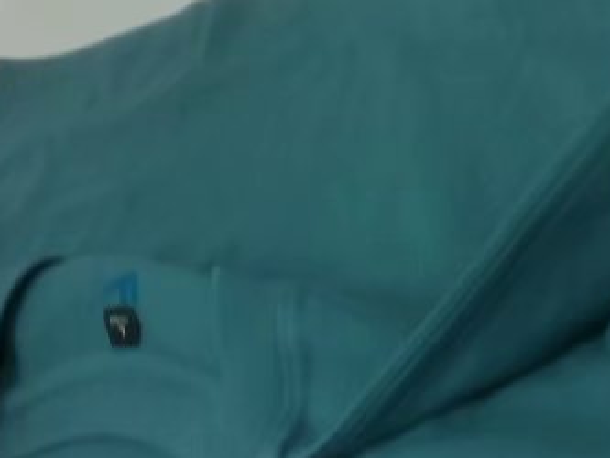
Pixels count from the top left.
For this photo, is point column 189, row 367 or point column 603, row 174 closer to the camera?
point column 603, row 174

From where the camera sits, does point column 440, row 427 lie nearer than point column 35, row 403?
yep

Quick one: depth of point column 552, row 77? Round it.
about 15 inches

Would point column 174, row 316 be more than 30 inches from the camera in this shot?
nope

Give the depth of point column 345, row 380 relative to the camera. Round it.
about 13 inches

